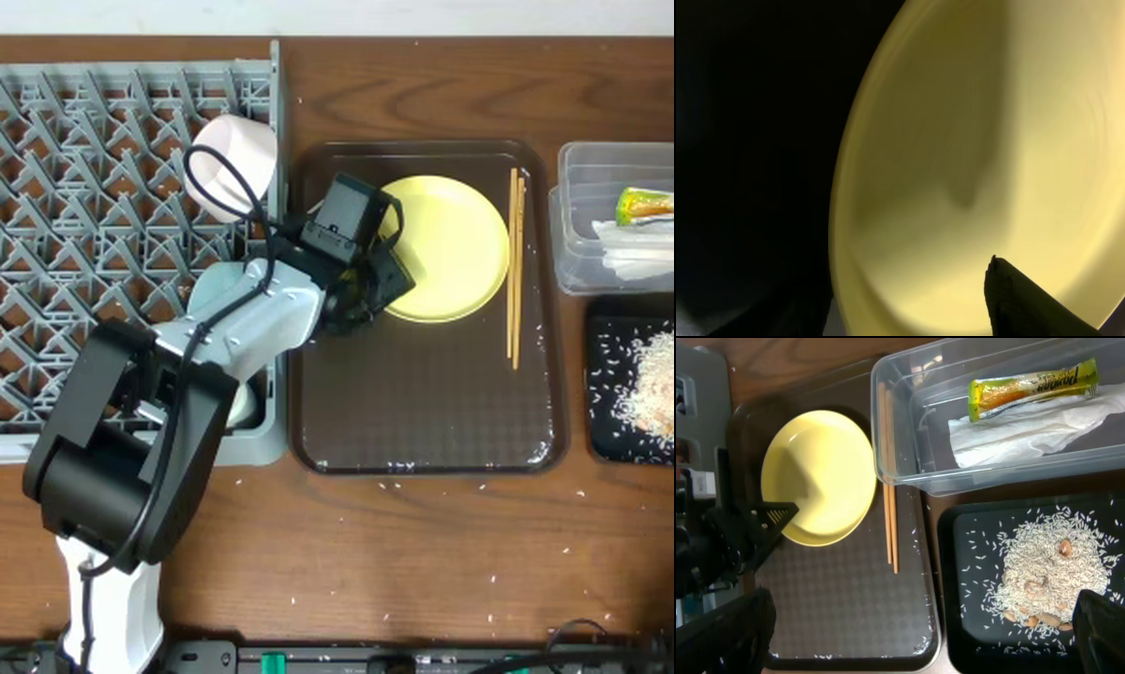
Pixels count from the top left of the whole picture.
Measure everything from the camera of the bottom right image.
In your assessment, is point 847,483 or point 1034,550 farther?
point 847,483

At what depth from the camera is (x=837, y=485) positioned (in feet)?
1.40

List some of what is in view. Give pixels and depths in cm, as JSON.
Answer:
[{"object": "brown tray", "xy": [847, 609], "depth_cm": 41.6}]

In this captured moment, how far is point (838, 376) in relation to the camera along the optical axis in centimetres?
43.1

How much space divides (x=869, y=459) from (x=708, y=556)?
0.21 metres

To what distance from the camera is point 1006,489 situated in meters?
0.34

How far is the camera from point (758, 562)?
0.37 m

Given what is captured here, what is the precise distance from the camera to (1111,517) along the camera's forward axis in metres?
0.30

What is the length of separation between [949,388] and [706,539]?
0.32 m

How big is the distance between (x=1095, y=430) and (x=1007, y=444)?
94 millimetres

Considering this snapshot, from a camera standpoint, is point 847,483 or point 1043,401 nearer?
point 1043,401

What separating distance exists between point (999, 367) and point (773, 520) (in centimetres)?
32.7

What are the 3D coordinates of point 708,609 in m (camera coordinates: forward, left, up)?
(0.423, 0.257, -0.139)

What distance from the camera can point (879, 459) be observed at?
0.933 feet

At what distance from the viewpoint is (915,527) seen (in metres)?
0.38

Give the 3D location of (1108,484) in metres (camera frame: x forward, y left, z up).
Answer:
(0.308, -0.223, 0.024)

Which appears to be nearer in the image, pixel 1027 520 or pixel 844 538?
pixel 1027 520

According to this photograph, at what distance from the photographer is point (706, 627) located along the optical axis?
71 mm
